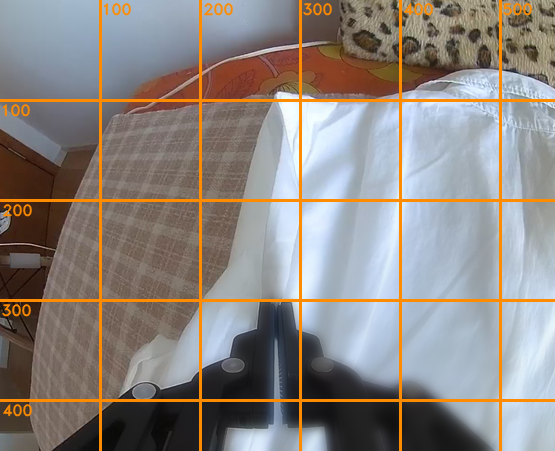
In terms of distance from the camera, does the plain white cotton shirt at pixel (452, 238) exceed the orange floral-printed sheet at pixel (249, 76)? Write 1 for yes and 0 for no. 0
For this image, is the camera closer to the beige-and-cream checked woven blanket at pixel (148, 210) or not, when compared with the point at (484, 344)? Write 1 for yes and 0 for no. 0
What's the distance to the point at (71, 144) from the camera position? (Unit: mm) 1054 millimetres
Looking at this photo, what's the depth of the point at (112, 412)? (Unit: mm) 52 millimetres
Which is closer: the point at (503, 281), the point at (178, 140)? the point at (503, 281)
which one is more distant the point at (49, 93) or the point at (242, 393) the point at (49, 93)
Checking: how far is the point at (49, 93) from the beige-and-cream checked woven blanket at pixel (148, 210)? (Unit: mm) 768 millimetres
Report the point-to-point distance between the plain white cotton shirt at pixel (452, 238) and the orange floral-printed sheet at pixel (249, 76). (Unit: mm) 258 millimetres
